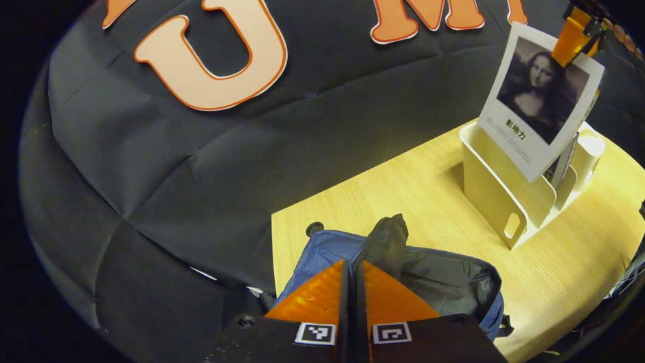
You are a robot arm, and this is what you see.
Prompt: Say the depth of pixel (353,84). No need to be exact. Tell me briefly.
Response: Pixel (353,84) appears at a camera distance of 45 cm.

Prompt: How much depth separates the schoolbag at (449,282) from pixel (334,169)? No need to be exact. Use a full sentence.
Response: Subtracting the depth of the schoolbag at (449,282) from that of pixel (334,169) gives 38 cm.

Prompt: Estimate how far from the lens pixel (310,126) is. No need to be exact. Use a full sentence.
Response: Seen from the camera, pixel (310,126) lies at a depth of 52 cm.

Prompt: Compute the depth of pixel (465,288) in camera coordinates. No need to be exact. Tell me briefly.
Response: The scene depth at pixel (465,288) is 26 cm.

